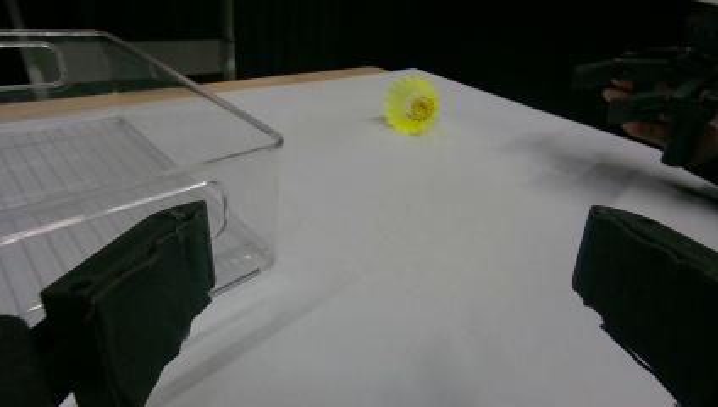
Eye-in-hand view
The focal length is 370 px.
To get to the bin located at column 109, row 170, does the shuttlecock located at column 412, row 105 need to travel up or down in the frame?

Down.

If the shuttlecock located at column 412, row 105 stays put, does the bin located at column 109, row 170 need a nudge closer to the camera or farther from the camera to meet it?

Farther.

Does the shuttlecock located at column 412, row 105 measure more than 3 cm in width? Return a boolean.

True

